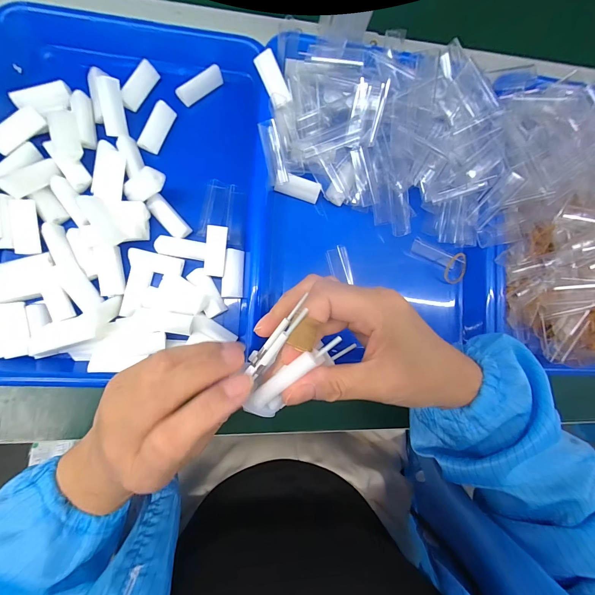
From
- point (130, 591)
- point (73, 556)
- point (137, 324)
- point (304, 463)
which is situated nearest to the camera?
point (130, 591)

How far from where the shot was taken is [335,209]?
318mm

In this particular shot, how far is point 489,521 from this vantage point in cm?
24.4

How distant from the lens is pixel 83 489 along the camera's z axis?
20.4 centimetres

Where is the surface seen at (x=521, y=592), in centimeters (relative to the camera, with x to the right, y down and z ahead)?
(14.0, 18.4, 18.8)

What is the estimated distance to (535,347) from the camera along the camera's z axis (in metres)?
0.33

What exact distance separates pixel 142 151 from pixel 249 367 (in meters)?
0.24

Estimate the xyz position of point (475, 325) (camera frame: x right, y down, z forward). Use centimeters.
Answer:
(18.7, 3.0, 31.6)

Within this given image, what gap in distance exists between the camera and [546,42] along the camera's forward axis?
1160 mm

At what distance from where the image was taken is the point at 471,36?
134.3 cm

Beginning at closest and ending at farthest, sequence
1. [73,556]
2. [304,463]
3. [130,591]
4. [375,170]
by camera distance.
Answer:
[130,591]
[73,556]
[375,170]
[304,463]

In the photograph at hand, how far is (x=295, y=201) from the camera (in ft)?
1.03

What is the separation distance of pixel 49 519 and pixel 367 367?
0.22m

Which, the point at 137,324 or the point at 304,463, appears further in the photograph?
the point at 304,463

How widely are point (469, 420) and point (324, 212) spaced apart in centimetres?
22.7

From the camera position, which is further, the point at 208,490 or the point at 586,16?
the point at 586,16

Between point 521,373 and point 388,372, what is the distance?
96 millimetres

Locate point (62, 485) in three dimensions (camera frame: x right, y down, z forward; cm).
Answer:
(-15.9, 12.7, 20.4)

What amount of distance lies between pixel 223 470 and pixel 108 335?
0.20 meters

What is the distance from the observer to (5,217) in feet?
0.83

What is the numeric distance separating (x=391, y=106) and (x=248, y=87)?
0.15 meters

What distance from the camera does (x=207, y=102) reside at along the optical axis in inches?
12.06

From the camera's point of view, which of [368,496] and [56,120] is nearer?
[56,120]
